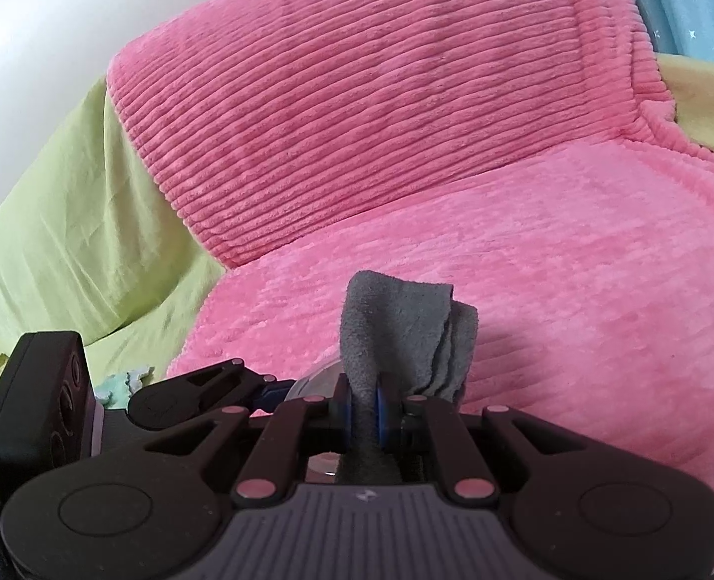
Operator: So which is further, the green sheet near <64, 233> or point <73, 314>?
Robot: point <73, 314>
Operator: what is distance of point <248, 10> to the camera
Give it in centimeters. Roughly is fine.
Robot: 39 centimeters
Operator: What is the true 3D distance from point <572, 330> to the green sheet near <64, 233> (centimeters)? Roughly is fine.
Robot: 82 centimeters
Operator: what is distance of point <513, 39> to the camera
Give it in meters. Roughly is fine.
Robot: 0.37 meters
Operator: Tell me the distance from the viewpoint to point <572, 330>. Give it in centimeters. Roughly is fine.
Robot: 24 centimeters
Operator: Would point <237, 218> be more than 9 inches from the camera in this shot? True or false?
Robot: true
